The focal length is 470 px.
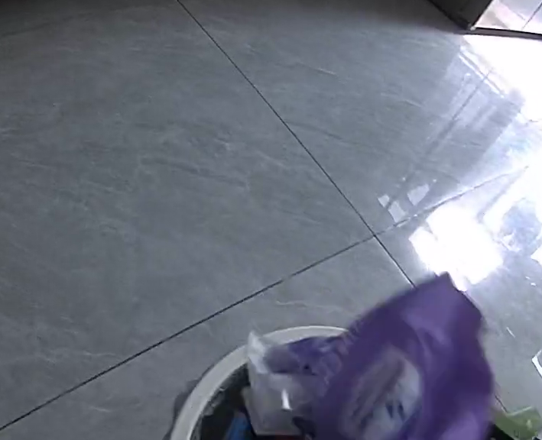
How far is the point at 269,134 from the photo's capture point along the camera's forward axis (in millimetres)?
873

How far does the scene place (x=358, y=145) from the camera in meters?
0.929

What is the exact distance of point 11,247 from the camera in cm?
60.2

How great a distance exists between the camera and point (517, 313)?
2.595 ft

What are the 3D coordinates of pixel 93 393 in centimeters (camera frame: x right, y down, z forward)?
(-22.5, 20.3, 52.0)

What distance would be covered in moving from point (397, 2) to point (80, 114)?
1.170 meters

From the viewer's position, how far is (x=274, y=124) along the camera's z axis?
2.941 feet

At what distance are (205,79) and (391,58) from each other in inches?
21.73

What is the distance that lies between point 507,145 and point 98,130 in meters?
0.991

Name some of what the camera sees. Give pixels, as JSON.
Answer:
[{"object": "purple wrapper", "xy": [402, 402]}]

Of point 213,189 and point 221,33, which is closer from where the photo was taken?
point 213,189

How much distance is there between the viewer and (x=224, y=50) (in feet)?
3.297

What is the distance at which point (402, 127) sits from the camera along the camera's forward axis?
1.017 m

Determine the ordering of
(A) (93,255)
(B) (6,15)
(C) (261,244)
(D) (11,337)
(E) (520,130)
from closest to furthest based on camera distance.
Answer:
(D) (11,337) → (A) (93,255) → (C) (261,244) → (B) (6,15) → (E) (520,130)

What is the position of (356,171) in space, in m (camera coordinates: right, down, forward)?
(0.160, -0.094, 0.881)

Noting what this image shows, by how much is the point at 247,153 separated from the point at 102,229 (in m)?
0.292

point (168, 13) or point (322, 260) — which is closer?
point (322, 260)

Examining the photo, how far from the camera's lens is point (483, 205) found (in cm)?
94.8
